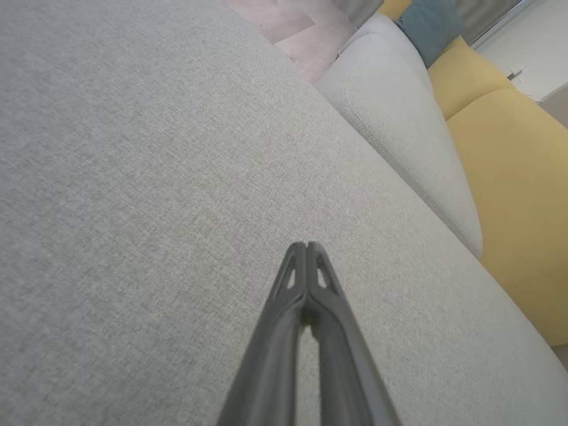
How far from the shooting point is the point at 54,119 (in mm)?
148

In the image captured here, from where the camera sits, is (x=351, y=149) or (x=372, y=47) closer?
(x=351, y=149)

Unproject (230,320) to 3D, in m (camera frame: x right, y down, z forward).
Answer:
(-0.027, 0.055, 0.147)

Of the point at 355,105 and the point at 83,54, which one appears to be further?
the point at 355,105

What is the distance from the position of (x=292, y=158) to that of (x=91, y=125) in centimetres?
14.0

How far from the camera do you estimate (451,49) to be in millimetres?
2253

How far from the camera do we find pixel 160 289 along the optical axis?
13.6cm

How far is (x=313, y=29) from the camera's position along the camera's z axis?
1.986 meters

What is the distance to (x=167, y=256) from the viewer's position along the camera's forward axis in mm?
145

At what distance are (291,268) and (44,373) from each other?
0.321 ft

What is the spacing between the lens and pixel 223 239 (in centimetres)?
16.7

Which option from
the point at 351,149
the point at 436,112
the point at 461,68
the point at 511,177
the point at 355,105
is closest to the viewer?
the point at 351,149

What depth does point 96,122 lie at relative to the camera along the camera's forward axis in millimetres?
161

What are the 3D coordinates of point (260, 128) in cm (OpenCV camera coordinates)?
(-1.9, -7.0, 24.4)

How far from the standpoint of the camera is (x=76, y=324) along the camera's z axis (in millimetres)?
114

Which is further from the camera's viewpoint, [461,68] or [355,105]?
[461,68]

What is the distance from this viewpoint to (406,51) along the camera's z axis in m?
1.649

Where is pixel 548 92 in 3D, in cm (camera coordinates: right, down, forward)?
(145.2, -66.8, 146.4)

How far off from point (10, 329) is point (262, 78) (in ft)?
0.898

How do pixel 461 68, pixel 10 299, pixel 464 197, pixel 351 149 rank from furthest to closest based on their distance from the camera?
pixel 461 68 > pixel 464 197 > pixel 351 149 > pixel 10 299

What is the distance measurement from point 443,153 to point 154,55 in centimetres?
75.0

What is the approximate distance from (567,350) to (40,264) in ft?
3.603

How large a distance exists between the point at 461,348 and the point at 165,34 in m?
0.381
